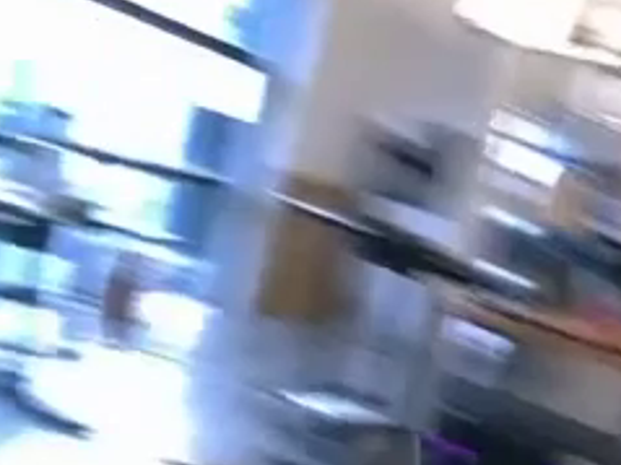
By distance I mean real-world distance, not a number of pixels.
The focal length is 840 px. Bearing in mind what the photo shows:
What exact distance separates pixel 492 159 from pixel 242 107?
1.688m

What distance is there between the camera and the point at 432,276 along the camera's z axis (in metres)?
3.472

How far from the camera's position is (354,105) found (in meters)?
4.647

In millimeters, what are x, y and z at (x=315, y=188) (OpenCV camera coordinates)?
(48, -232, 4663)

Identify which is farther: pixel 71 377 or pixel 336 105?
pixel 336 105

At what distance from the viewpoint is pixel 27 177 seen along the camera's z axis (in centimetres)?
409.5

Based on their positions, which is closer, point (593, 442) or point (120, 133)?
point (593, 442)

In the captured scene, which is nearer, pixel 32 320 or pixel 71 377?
pixel 71 377

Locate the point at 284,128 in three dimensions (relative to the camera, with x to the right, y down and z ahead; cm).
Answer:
(-11.6, -54.9, 468.5)

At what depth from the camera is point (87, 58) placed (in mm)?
4273

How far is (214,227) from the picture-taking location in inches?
183.91

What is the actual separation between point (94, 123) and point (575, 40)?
7.719ft

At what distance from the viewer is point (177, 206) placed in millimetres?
4559

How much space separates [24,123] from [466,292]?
217.7 cm

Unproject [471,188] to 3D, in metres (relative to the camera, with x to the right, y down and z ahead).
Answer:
(0.673, -0.182, 3.462)

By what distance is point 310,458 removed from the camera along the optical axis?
3372mm

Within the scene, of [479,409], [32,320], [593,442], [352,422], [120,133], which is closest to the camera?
[593,442]

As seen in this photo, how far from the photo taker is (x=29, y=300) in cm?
404.3

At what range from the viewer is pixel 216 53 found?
4666 mm

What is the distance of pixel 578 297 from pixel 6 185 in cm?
254.6

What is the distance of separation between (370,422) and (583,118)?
182.5cm

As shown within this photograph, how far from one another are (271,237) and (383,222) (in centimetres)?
124.6

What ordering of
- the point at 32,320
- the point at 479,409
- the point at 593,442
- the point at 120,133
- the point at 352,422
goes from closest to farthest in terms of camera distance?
1. the point at 593,442
2. the point at 479,409
3. the point at 352,422
4. the point at 32,320
5. the point at 120,133
